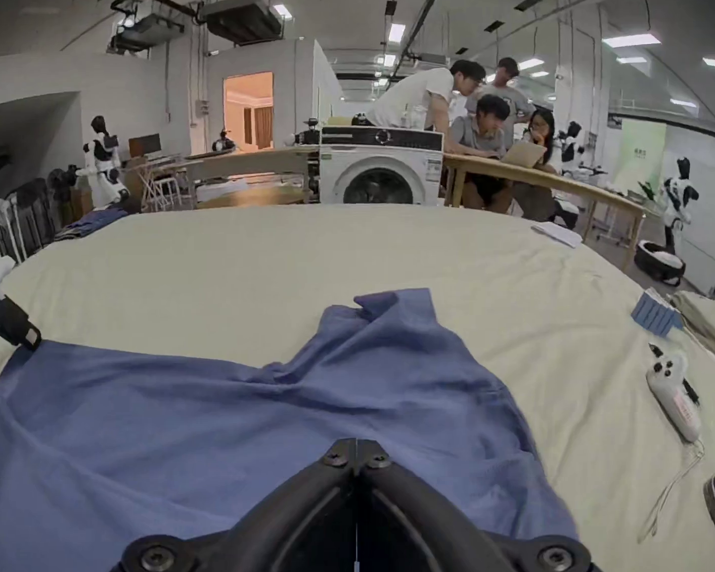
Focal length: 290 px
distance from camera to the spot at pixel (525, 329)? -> Close to 33.3 cm.
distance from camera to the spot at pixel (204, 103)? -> Close to 481.9 cm.
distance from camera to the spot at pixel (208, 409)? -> Close to 20.8 cm.
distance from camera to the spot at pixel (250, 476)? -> Close to 16.6 cm.
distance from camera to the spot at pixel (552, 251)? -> Close to 62.5 cm.
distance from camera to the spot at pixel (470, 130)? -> Close to 187.7 cm.
